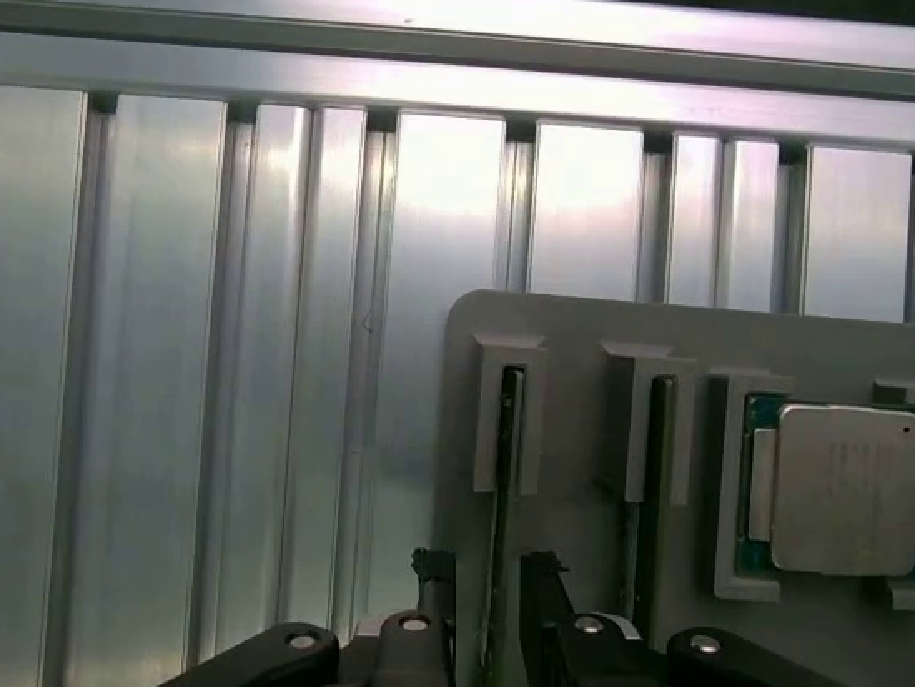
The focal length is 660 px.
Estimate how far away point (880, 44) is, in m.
0.19
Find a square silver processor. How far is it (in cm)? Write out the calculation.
Pixel: (847, 461)
Endpoints: (843, 575), (850, 407)
Size in the image = sqrt((850 - 843)^2 + (575 - 407)^2) = 168 px
True size ≈ 4.3 cm
Depth = focal length * true size / size in the image = 660 * 4.3 / 168 = 16.9 cm
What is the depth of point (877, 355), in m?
0.18
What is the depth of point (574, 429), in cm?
17.8
